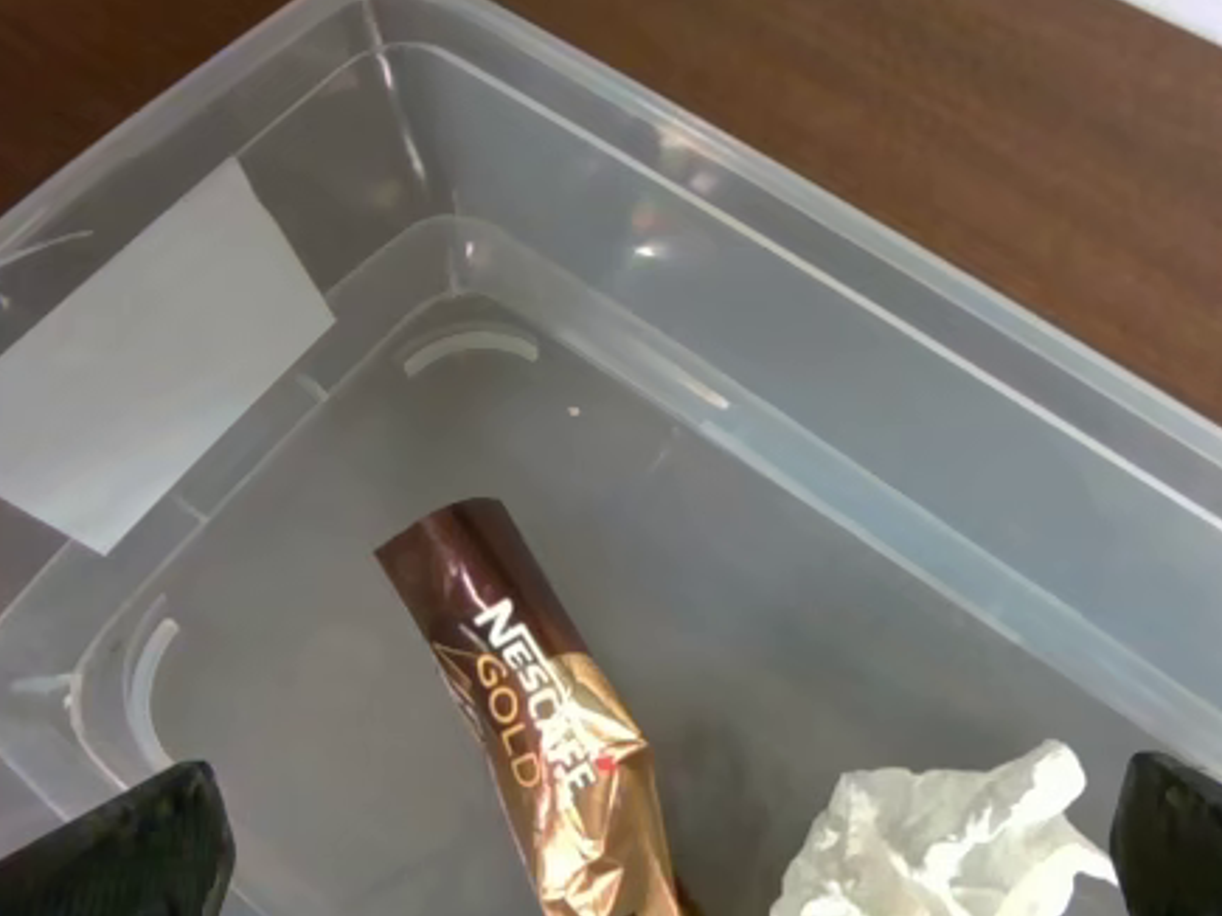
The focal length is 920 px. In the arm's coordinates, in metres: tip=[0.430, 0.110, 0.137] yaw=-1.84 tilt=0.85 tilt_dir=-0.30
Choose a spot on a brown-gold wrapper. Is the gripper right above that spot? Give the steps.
Brown-gold wrapper: pixel (568, 751)
Spot straight below the gripper: (651, 840)
Error right in the image ≈ -0.020 m
Error up in the image ≈ 0.018 m
Image right, in the arm's axes = (cos(yaw), sin(yaw)) = (cos(-1.84), sin(-1.84)) = (-0.266, -0.964)
Image up, in the arm's axes = (-sin(yaw), cos(yaw)) = (0.964, -0.266)
Move = error right * image right + error up * image up = -0.020 * (-0.266, -0.964) + 0.018 * (0.964, -0.266) = (0.023, 0.014) m
Goal = tip + move = (0.430, 0.110) + (0.023, 0.014) = (0.453, 0.124) m
Distance to move = sqrt(0.023^2 + 0.014^2) = 0.027 m
Lined up (within 0.02 m)? 0.027 >= 0.02, so no
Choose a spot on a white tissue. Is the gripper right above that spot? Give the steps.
White tissue: pixel (931, 878)
Spot straight below the gripper: (651, 840)
Error right in the image ≈ 0.054 m
Error up in the image ≈ -0.007 m
Image right, in the arm's axes = (cos(yaw), sin(yaw)) = (cos(-1.84), sin(-1.84)) = (-0.266, -0.964)
Image up, in the arm's axes = (-sin(yaw), cos(yaw)) = (0.964, -0.266)
Move = error right * image right + error up * image up = 0.054 * (-0.266, -0.964) + (-0.007) * (0.964, -0.266) = (-0.021, -0.050) m
Goal = tip + move = (0.430, 0.110) + (-0.021, -0.050) = (0.409, 0.060) m
Distance to move = sqrt((-0.021)^2 + (-0.050)^2) = 0.054 m
Lined up (within 0.02 m)? 0.054 >= 0.02, so no
